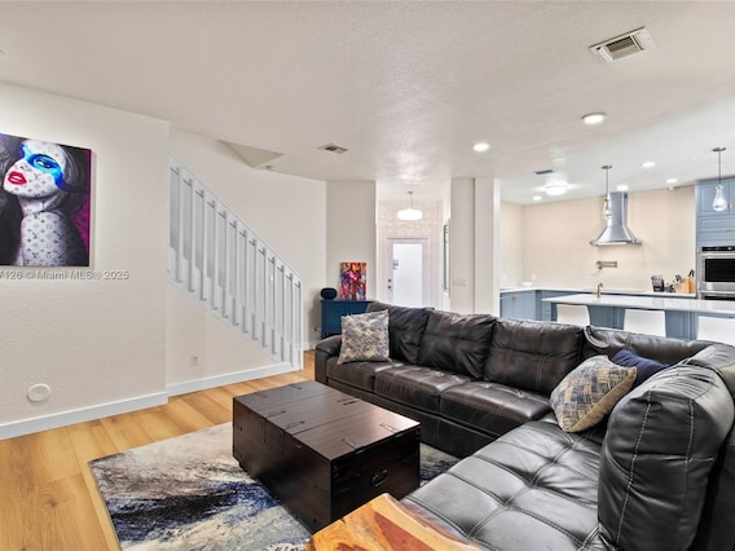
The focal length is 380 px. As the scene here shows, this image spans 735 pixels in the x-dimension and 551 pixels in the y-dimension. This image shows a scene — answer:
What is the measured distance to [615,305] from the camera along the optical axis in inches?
174

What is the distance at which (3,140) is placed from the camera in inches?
115

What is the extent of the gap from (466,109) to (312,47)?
4.69 feet

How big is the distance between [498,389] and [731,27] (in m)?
2.49

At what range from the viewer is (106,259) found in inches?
133

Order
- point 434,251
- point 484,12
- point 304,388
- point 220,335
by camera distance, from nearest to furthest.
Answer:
point 484,12 < point 304,388 < point 220,335 < point 434,251

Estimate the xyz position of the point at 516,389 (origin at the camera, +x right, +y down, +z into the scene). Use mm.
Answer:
(1075, 820, 2724)

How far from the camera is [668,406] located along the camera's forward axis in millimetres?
1079

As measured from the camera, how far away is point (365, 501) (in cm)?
189

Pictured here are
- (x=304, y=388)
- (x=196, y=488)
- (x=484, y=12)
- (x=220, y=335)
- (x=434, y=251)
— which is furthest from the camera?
(x=434, y=251)

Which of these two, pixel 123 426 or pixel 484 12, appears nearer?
pixel 484 12

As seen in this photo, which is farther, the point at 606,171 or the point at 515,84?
the point at 606,171

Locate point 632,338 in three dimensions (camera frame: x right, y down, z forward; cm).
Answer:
(176, 42, 250)

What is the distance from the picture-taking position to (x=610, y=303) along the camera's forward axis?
4.48 m

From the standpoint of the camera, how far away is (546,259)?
309 inches

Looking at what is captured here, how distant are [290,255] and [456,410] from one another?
151 inches

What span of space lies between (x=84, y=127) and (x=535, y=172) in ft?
16.8

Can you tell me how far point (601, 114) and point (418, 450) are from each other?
309cm

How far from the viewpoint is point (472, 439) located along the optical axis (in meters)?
2.49

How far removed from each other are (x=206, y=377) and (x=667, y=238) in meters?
7.33

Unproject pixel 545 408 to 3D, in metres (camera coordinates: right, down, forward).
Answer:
(1.12, 0.84, 2.39)

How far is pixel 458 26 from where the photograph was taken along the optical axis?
206cm

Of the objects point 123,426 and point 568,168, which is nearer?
point 123,426
